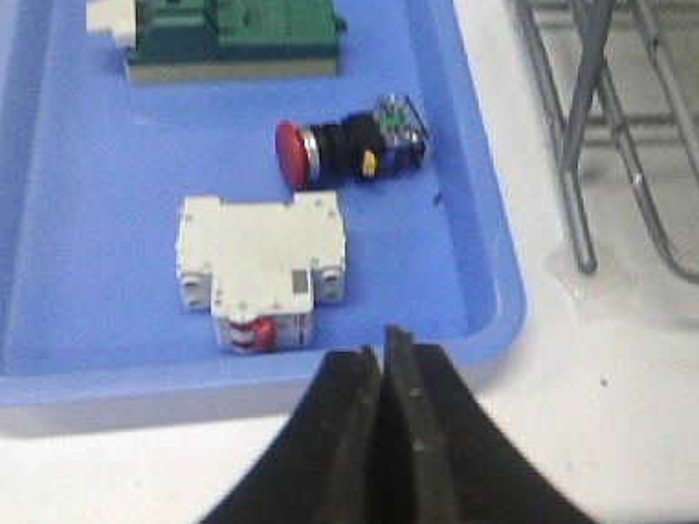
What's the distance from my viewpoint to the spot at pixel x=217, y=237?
roughly 41.3 cm
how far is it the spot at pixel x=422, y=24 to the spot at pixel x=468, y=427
roughly 46.0 cm
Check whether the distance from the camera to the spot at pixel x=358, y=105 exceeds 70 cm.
no
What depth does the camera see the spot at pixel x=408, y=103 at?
roughly 47.3 cm
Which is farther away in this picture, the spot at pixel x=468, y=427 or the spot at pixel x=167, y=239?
the spot at pixel x=167, y=239
